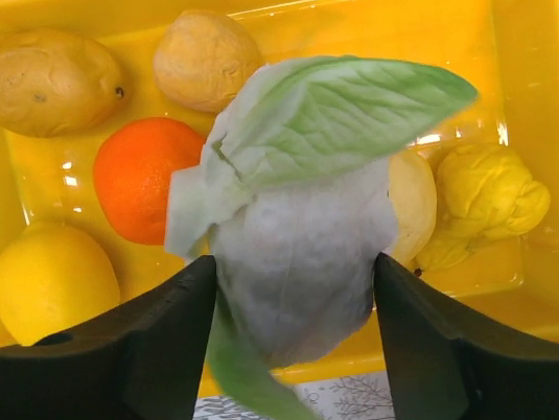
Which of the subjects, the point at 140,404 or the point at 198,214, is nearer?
the point at 140,404

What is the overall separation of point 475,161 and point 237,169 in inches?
6.47

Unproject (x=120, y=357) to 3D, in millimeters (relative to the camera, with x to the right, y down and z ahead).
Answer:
(-28, 26, 72)

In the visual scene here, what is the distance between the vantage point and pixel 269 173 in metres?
0.12

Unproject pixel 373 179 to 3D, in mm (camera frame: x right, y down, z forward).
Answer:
(30, -10, 131)

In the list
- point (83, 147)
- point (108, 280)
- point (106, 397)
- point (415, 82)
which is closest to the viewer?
point (106, 397)

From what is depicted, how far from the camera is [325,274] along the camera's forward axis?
127mm

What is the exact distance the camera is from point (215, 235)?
13.1 centimetres

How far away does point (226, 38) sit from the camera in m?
0.23

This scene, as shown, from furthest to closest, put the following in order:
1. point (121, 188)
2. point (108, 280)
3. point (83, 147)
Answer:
point (83, 147) → point (108, 280) → point (121, 188)

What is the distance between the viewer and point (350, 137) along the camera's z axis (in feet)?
0.37

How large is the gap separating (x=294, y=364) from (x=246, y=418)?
0.664 ft

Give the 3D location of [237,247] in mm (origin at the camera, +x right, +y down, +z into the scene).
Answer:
(-13, 11, 127)

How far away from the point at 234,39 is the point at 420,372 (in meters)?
0.20

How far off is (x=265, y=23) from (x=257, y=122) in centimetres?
18.5

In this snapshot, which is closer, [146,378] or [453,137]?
[146,378]

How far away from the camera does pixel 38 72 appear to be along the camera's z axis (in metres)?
0.23

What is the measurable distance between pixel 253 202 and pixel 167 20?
20.1cm

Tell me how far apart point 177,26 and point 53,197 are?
15.7 centimetres

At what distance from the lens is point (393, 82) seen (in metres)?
0.11

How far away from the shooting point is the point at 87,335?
0.255 feet

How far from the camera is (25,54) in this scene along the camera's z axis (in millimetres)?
232

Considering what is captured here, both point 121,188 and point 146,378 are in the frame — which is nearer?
point 146,378
